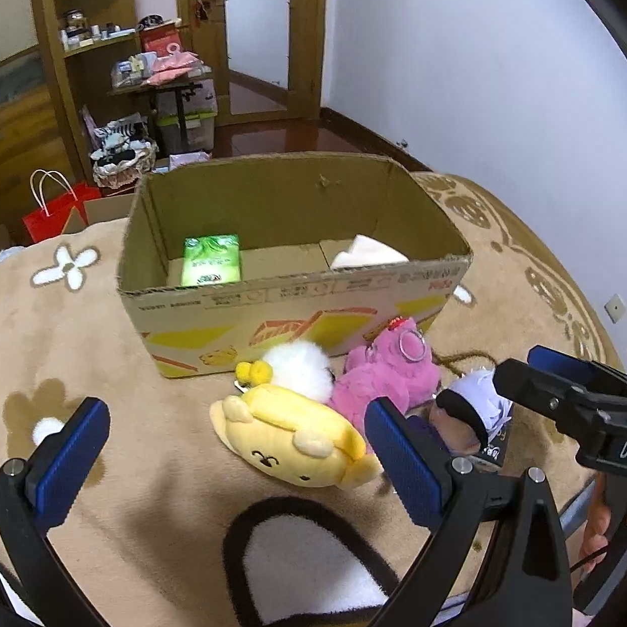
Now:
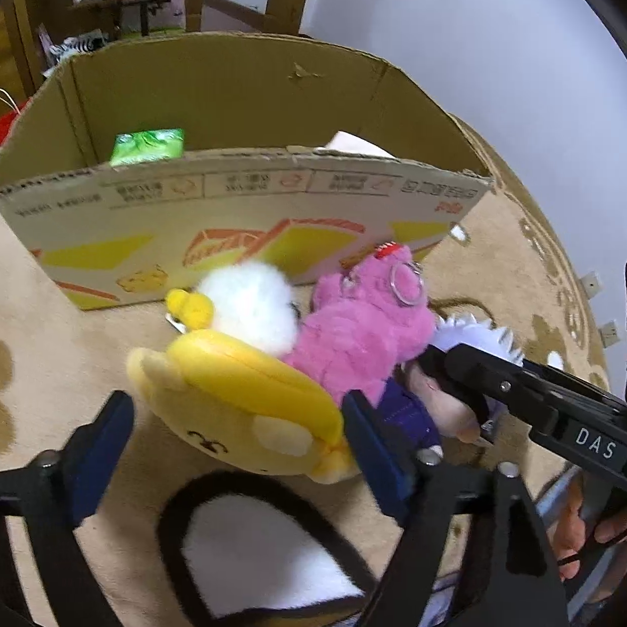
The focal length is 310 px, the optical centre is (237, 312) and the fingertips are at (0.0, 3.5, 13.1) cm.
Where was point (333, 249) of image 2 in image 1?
[355, 327]
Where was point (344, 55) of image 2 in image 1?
[358, 163]
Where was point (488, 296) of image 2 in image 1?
[493, 346]
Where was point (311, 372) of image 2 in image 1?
[343, 414]
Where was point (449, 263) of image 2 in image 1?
[456, 324]
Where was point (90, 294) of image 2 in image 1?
[177, 366]
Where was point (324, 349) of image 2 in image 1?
[352, 397]
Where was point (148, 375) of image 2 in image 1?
[225, 413]
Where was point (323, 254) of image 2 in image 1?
[349, 332]
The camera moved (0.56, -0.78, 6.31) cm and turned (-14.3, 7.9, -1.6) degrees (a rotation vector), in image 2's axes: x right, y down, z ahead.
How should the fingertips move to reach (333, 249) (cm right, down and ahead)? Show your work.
Match in image 1: (355, 327)
Lens distortion: too large to triangulate
Depth by eye ≈ 15.8 cm
Right of the camera ≈ 5.1 cm
Down from the camera ≈ -3.4 cm
From the fingertips = (right, down, depth) − fingertips = (5.1, -3.4, 15.8) − (0.0, 3.5, 13.1) = (5.1, -6.9, 2.7) cm
Would the fingertips close on that exact spot? no
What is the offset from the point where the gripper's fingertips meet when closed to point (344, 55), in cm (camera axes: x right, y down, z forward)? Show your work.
Match in image 1: (358, 163)
Lens distortion: too large to triangulate
Depth by eye ≈ 16.1 cm
Right of the camera ≈ 8.0 cm
Down from the camera ≈ -19.2 cm
From the fingertips = (right, down, depth) − fingertips = (8.0, -19.2, 16.1) − (0.0, 3.5, 13.1) = (8.0, -22.7, 3.0) cm
Would the fingertips close on that exact spot? no
